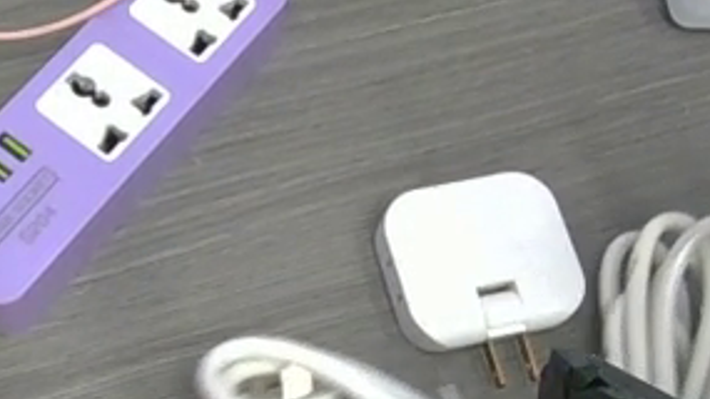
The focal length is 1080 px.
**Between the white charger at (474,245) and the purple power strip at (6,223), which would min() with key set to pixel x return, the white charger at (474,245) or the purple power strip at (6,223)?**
the purple power strip

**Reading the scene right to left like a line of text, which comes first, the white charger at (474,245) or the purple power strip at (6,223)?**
the white charger

